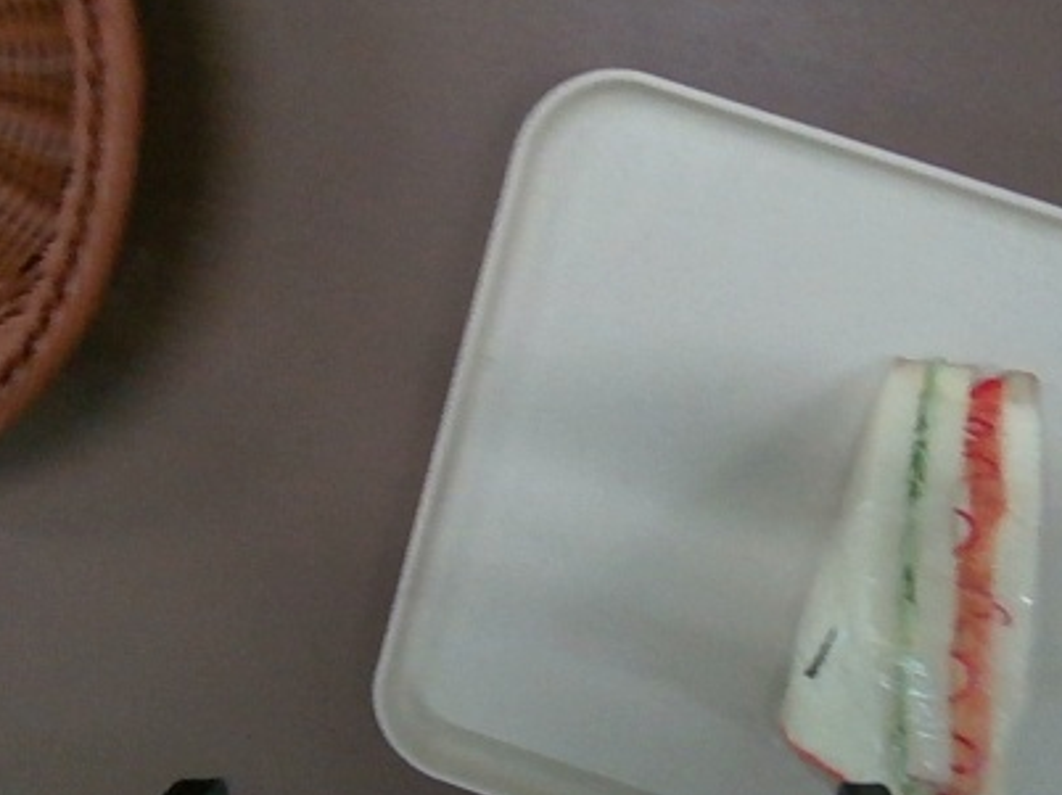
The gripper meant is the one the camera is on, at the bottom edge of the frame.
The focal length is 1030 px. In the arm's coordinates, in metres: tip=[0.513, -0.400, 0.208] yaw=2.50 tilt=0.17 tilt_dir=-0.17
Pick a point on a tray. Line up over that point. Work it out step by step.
Tray: pixel (706, 278)
Spot straight below the gripper: (666, 477)
Gap right in the picture ~ 0.014 m
Gap up in the picture ~ 0.069 m
Picture right, in the arm's axes = (cos(yaw), sin(yaw)) = (cos(2.50), sin(2.50)) = (-0.801, 0.598)
Picture up, in the arm's axes = (-sin(yaw), cos(yaw)) = (-0.598, -0.801)
Move = gap right * picture right + gap up * picture up = 0.014 * (-0.801, 0.598) + 0.069 * (-0.598, -0.801) = (-0.052, -0.047) m
Target = tip + move = (0.513, -0.400) + (-0.052, -0.047) = (0.461, -0.447) m
Length of the move = sqrt((-0.052)**2 + (-0.047)**2) = 0.070 m
Lined up to begin with (within 0.02 m)? 0.070 >= 0.02, so no
